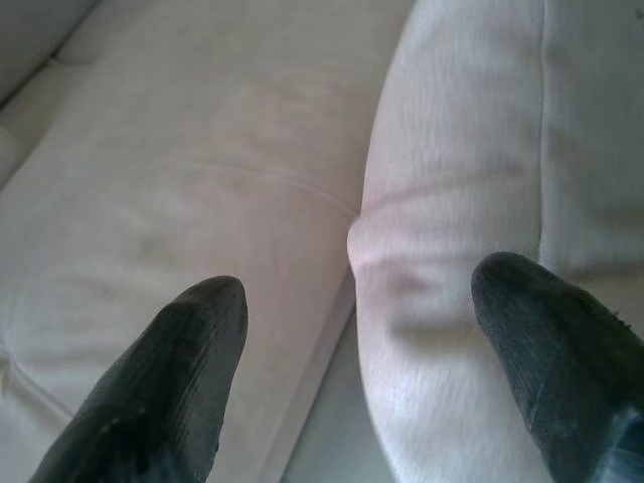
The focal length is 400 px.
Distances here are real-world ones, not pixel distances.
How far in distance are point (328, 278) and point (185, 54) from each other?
0.46 metres

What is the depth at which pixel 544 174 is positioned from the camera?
11.9cm

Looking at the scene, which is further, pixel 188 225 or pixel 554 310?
pixel 188 225

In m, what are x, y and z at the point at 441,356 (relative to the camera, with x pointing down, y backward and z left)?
(0.031, -0.115, -0.033)

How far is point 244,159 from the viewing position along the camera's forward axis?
43.3cm

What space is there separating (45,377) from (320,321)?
271 millimetres

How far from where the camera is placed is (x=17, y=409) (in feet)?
1.25

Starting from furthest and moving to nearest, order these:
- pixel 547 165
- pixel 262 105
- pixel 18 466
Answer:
pixel 262 105 → pixel 18 466 → pixel 547 165

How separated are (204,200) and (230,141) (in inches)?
3.14

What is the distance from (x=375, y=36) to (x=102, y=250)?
0.39 metres

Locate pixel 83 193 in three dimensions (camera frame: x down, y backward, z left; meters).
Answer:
(-0.070, -0.528, 0.313)

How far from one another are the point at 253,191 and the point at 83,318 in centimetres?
21.3

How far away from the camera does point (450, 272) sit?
12.4cm

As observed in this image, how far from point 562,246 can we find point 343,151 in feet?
1.04

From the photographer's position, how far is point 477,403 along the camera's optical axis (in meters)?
0.10

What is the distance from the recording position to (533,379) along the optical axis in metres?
0.08

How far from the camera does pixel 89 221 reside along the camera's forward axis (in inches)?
19.17

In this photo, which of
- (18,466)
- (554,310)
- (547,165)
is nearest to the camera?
(554,310)

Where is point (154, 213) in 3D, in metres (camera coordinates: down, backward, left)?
(-0.036, -0.443, 0.183)

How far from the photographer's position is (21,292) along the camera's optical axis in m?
0.47

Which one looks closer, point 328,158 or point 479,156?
point 479,156

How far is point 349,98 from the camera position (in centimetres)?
43.5

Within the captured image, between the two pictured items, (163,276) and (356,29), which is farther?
(356,29)
